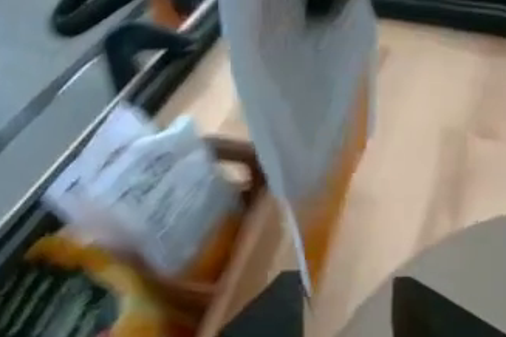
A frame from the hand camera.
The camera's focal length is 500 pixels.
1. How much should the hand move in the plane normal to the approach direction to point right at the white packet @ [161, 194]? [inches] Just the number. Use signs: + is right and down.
[-3.2, 0.8]
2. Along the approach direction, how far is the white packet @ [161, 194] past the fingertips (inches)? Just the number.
5.3
